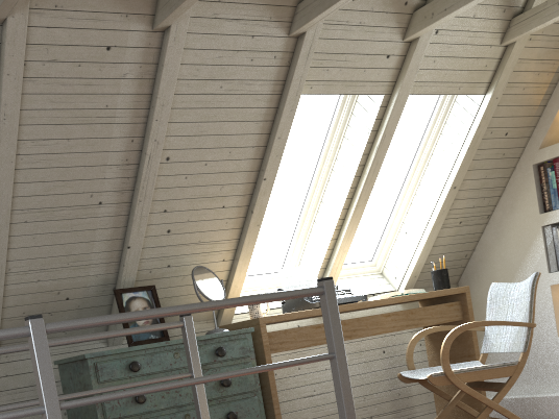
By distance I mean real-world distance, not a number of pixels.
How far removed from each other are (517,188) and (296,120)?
4.67 ft

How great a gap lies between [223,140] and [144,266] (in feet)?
2.22

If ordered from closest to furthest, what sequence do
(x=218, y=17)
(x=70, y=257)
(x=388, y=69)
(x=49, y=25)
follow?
(x=49, y=25), (x=218, y=17), (x=70, y=257), (x=388, y=69)

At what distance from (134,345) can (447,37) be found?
6.43ft

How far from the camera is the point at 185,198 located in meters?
4.08

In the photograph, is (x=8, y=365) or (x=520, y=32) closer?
(x=8, y=365)

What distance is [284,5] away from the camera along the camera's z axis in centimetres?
379

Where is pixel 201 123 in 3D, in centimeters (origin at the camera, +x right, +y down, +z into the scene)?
(-32, -34, 390)

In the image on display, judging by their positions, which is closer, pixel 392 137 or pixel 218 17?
pixel 218 17

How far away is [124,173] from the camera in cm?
384

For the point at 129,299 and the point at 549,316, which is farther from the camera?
the point at 549,316

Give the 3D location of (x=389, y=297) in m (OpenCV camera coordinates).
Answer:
(0.59, 0.47, 4.95)

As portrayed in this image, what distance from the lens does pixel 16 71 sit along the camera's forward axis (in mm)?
3307

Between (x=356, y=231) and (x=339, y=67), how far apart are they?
950 millimetres

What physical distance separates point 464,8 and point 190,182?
1319mm

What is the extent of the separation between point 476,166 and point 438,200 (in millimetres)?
261

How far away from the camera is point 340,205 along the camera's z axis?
465 centimetres

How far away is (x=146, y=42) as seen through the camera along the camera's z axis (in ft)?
11.7

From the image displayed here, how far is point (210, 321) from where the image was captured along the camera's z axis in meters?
4.61

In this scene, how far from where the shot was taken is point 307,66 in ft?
13.0

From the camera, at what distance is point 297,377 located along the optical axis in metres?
4.82

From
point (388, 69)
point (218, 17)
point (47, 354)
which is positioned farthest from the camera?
point (388, 69)

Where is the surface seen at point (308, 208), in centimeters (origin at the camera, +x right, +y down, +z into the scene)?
(15, 0, 481)
